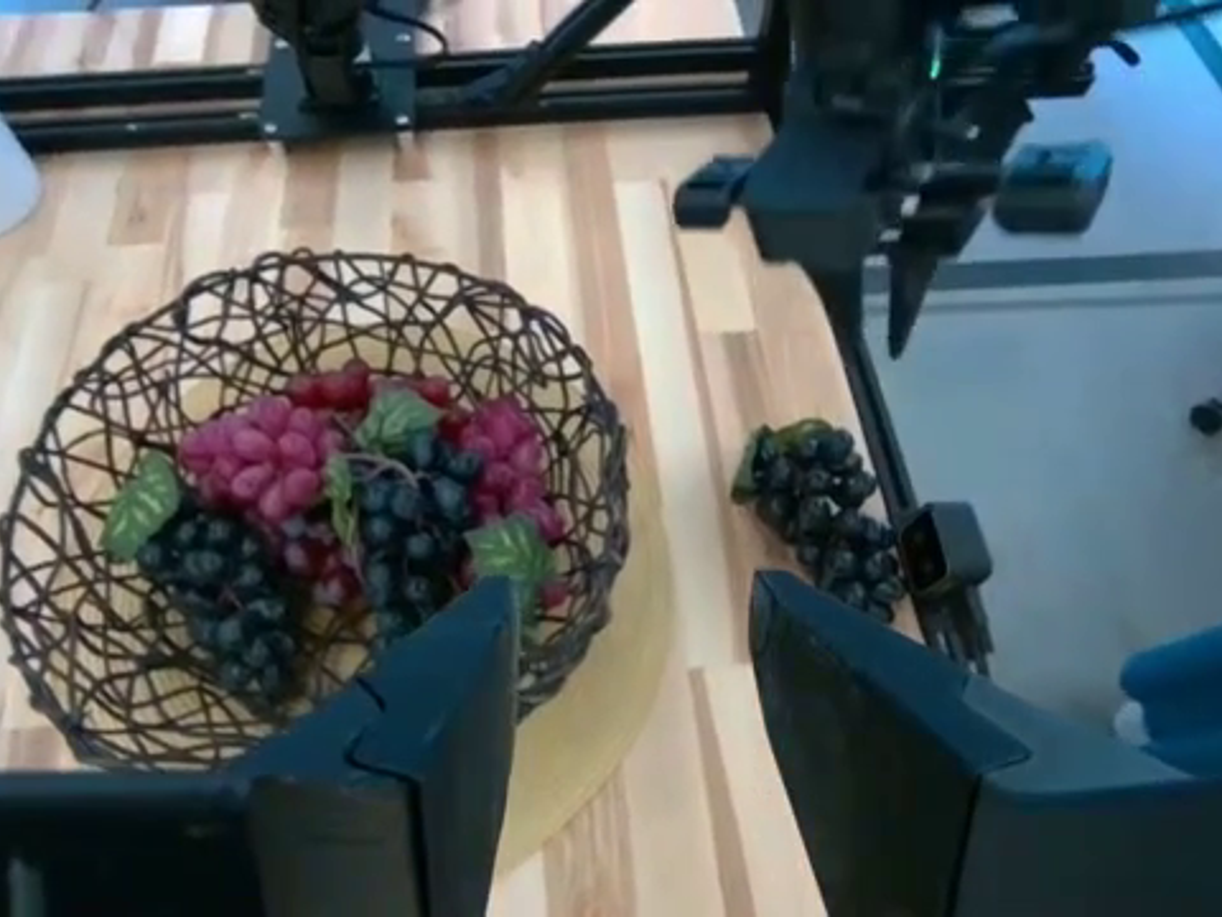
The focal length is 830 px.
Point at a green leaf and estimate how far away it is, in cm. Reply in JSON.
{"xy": [151, 495], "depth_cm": 43.9}
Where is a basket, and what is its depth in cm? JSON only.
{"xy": [276, 319], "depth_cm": 50.1}
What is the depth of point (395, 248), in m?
0.631
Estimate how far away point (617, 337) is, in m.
0.590
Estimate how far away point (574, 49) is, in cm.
66.2
